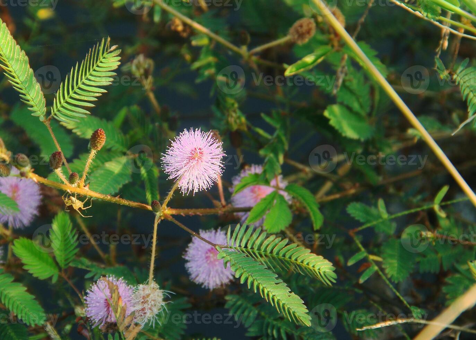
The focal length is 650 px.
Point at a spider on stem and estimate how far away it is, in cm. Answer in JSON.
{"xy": [75, 203], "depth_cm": 18.4}
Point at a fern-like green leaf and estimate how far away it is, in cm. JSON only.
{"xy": [280, 253], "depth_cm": 19.7}
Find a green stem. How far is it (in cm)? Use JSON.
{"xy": [408, 212], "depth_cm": 23.2}
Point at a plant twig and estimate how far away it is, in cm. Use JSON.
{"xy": [154, 248], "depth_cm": 19.5}
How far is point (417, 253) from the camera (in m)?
0.24
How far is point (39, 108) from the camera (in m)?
0.19
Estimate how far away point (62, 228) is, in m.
0.22
